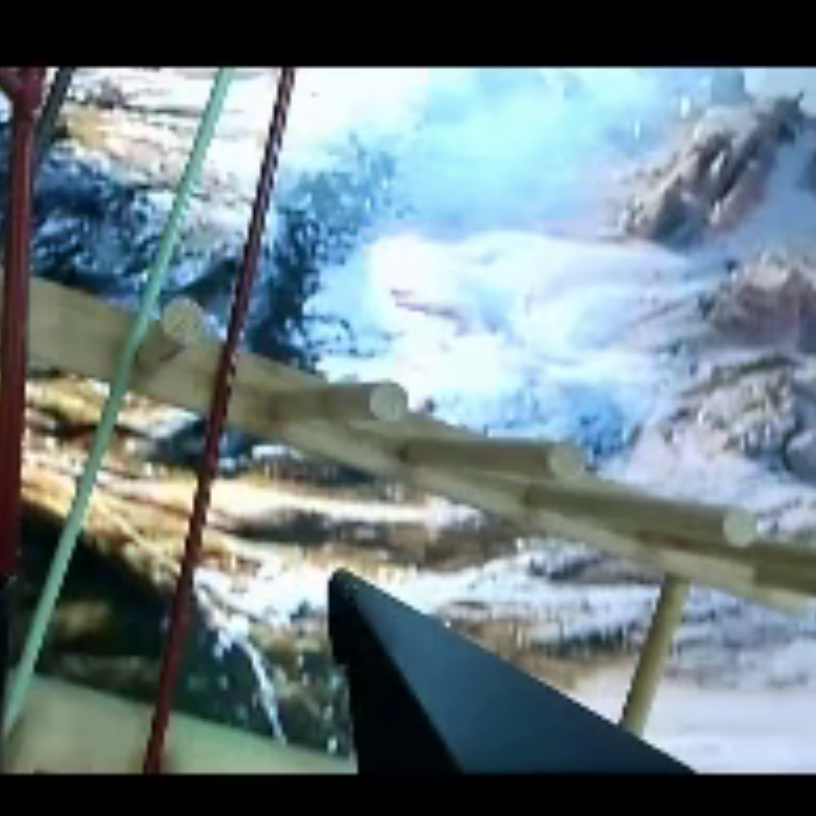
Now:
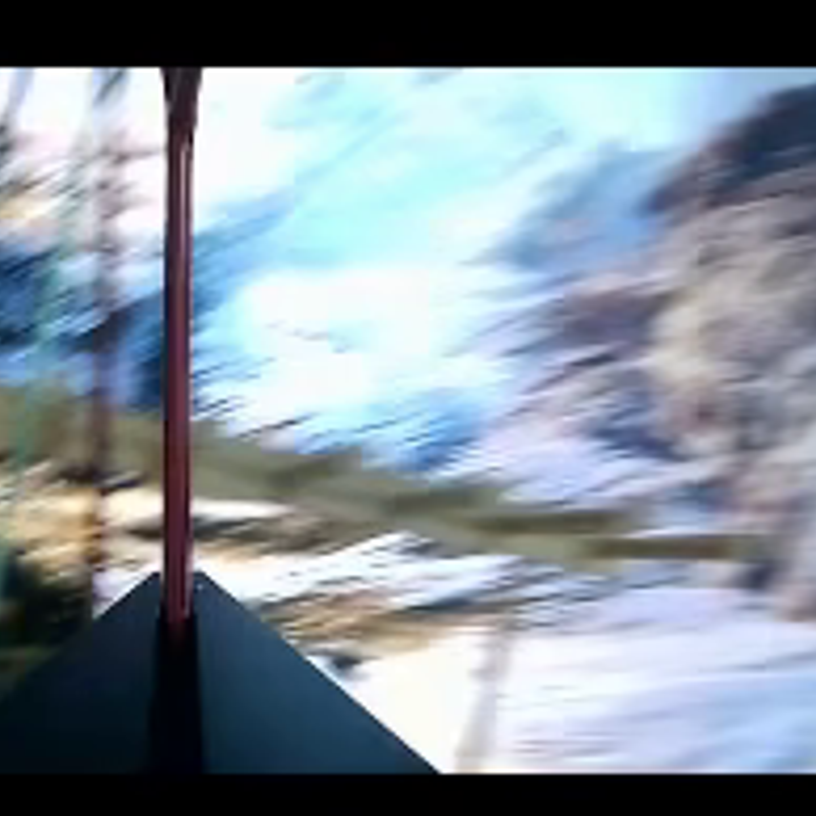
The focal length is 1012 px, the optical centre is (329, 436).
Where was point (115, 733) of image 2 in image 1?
on the gripper
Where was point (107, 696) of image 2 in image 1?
on the gripper
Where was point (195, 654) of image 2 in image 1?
on the gripper
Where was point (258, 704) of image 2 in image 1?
on the gripper
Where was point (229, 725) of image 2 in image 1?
on the gripper
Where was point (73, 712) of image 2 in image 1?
on the gripper
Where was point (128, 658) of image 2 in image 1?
on the gripper
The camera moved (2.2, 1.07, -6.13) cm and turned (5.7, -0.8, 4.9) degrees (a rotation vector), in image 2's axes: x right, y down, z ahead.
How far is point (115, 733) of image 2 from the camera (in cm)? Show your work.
Match in image 1: it moves with the camera, so can't triangulate
Depth by eye ≈ 10.8 cm
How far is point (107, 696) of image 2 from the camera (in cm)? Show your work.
Match in image 1: it moves with the camera, so can't triangulate
Depth by eye ≈ 11.4 cm
